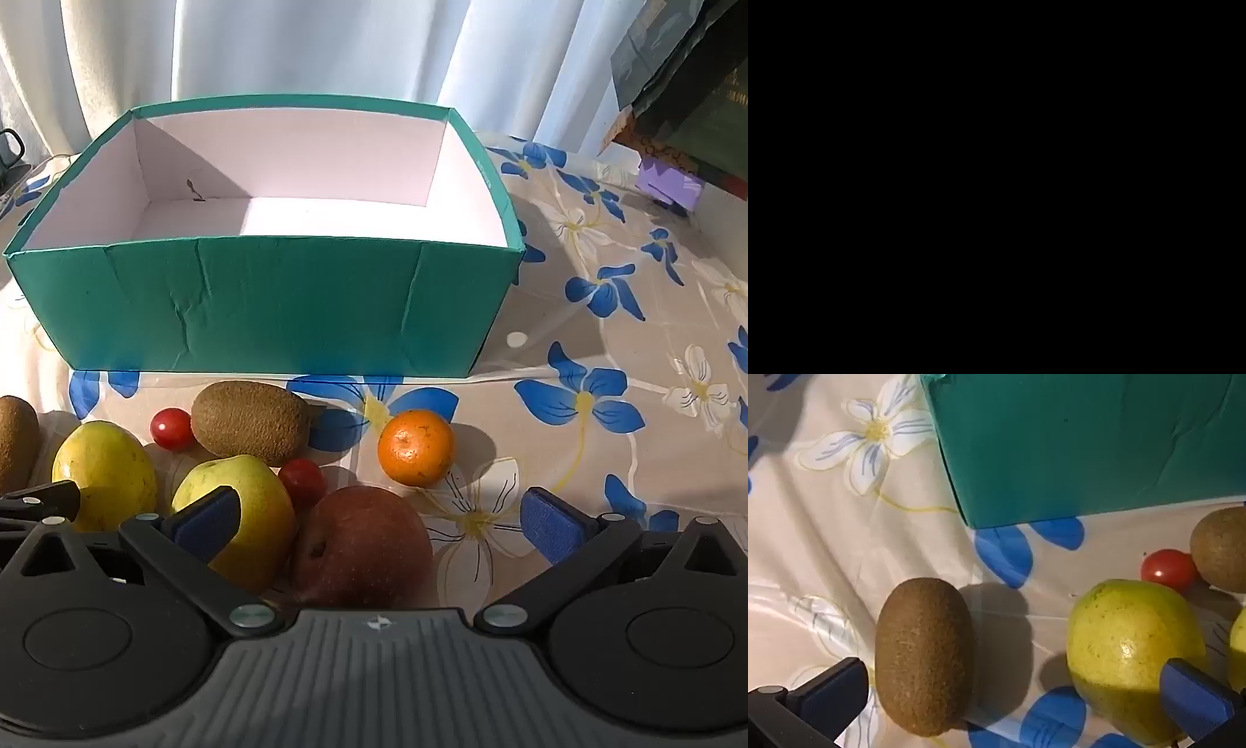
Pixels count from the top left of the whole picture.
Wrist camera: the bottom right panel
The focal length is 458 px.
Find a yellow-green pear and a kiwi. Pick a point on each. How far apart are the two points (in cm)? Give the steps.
Yellow-green pear: pixel (1133, 650), depth ≈ 16.0 cm
Kiwi: pixel (926, 655), depth ≈ 18.3 cm
Offset in the image plane ≈ 8.0 cm
Depth offset = 18.3 − 16.0 = 2.3 cm
Total distance = √(offset in the image plane² + depth offset²) = √(8.0² + 2.3²) = 8.3 cm
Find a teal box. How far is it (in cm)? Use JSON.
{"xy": [1133, 436], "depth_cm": 19.4}
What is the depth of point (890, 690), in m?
0.182
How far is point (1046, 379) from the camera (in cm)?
16.3
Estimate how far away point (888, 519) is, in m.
0.260
